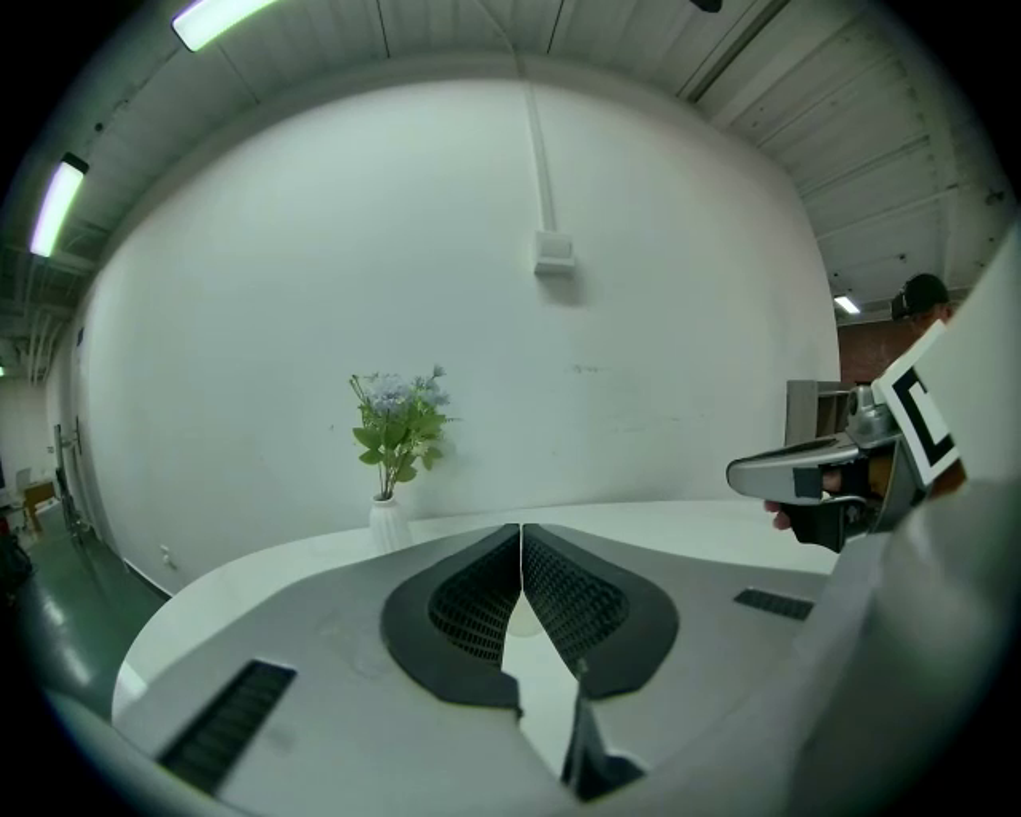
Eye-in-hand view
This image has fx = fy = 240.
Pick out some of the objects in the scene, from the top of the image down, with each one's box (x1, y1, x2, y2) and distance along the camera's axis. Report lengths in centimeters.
1. white wall socket box: [534, 231, 576, 274], 45.0 cm
2. white vase: [369, 496, 413, 555], 30.3 cm

